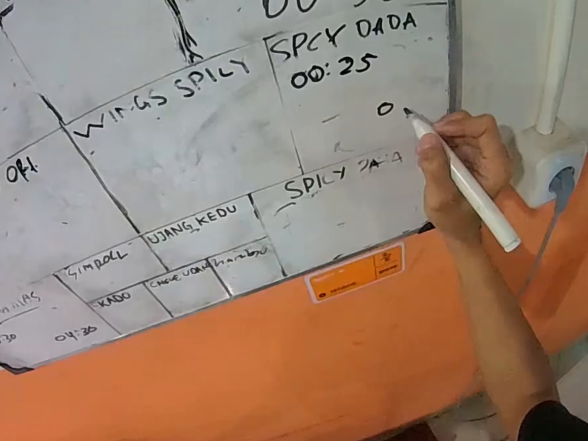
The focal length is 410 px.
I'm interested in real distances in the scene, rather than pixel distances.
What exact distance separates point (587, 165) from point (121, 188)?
586mm

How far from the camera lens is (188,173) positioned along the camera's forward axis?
31.2 centimetres

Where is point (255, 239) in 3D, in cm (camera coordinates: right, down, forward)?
(-3.6, 1.8, 38.3)

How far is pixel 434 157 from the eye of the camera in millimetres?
284

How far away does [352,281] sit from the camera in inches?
19.56

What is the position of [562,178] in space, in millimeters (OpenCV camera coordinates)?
(288, -49, 367)

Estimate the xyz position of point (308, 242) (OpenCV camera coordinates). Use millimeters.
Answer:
(15, 22, 407)

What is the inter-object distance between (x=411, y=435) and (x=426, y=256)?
1082mm

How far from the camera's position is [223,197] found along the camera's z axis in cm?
33.9

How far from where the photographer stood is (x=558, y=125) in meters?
0.369

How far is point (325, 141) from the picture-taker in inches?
12.81

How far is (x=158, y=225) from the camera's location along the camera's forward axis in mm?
340

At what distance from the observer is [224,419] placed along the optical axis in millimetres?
740

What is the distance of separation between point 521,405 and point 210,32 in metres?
0.464

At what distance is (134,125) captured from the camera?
26.9 cm

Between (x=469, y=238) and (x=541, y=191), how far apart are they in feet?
0.435

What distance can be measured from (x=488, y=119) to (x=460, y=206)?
7.3cm
